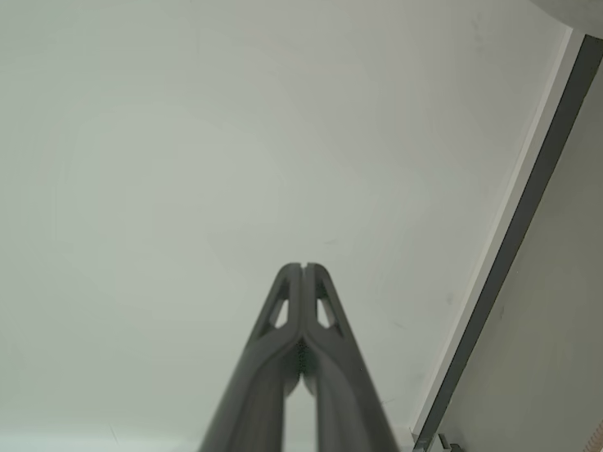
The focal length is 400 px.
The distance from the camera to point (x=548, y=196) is 702 millimeters.
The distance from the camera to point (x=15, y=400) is 912 millimeters.
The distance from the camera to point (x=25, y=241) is 709 millimeters.
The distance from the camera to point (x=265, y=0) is 550 millimeters.
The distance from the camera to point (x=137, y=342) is 843 millimeters.
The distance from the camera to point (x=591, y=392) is 571 millimeters.
